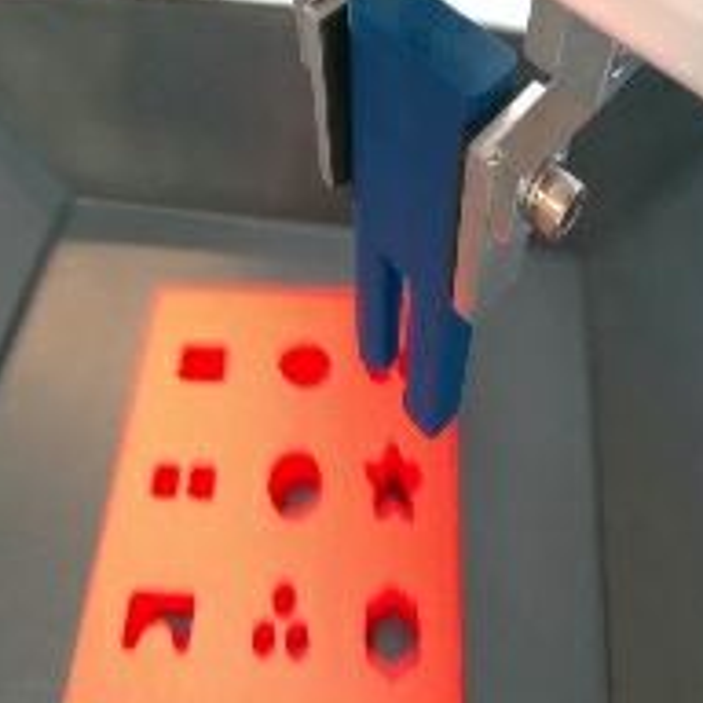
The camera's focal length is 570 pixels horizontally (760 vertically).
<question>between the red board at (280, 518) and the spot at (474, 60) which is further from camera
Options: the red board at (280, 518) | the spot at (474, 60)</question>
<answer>the red board at (280, 518)</answer>
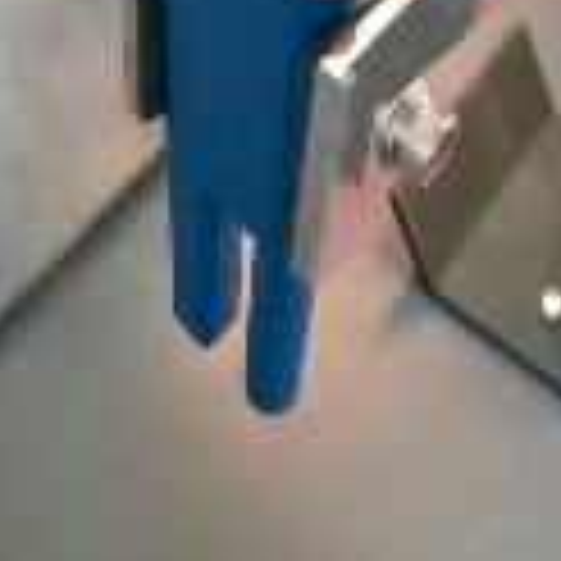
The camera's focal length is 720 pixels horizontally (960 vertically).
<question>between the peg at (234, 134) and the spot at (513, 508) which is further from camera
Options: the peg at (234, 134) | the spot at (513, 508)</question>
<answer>the spot at (513, 508)</answer>
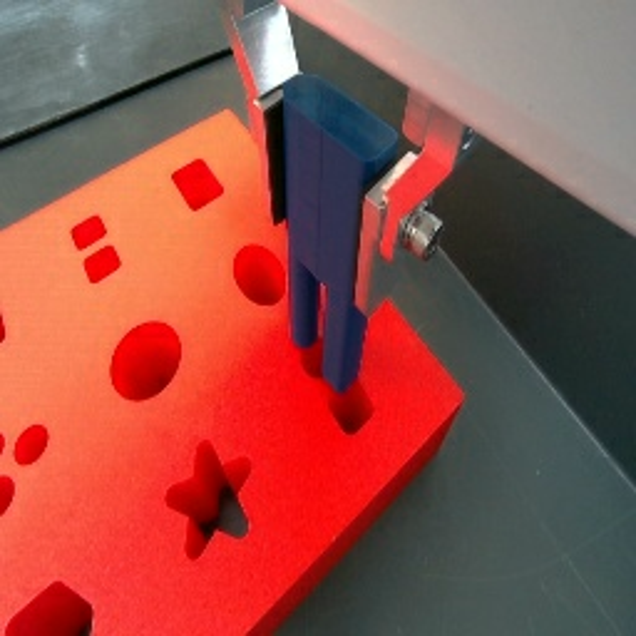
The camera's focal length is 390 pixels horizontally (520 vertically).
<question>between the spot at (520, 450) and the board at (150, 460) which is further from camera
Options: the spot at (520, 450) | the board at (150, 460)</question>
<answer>the spot at (520, 450)</answer>
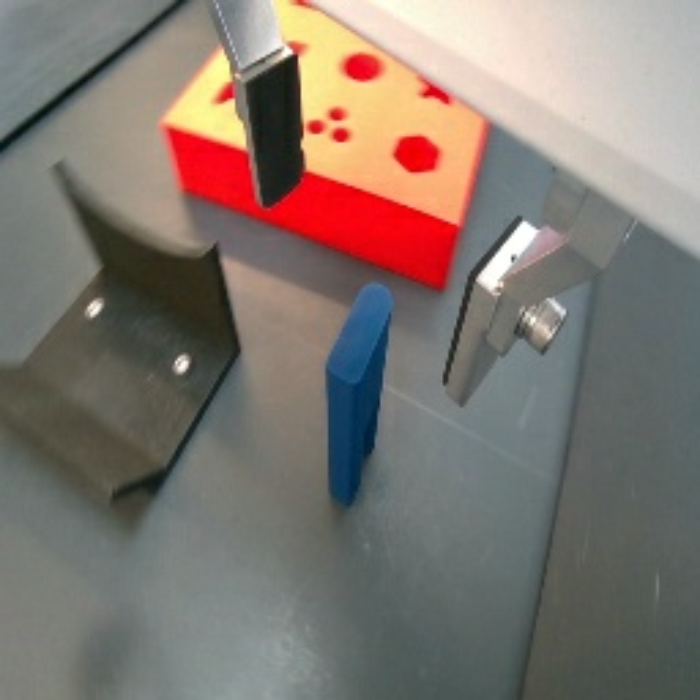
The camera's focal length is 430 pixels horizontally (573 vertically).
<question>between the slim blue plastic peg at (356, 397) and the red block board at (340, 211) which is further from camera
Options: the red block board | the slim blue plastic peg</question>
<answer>the red block board</answer>
